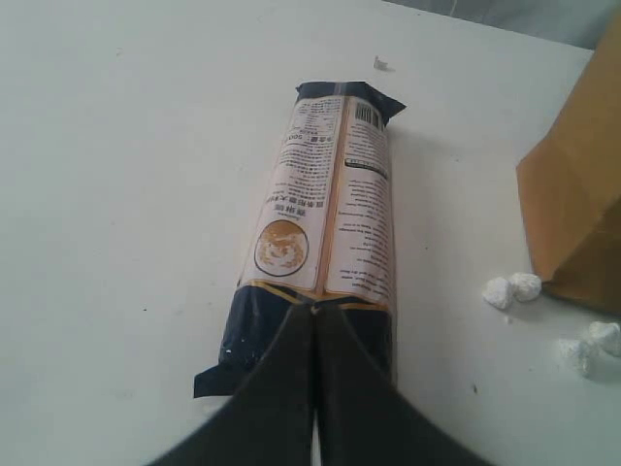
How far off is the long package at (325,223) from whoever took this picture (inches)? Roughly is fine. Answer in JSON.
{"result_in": 11}
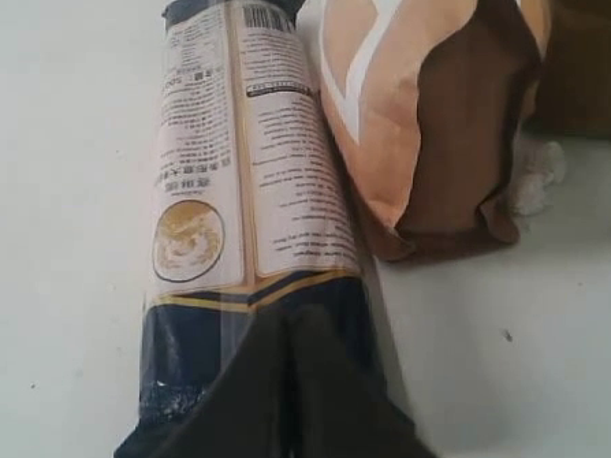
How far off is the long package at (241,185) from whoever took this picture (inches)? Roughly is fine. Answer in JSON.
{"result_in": 11}
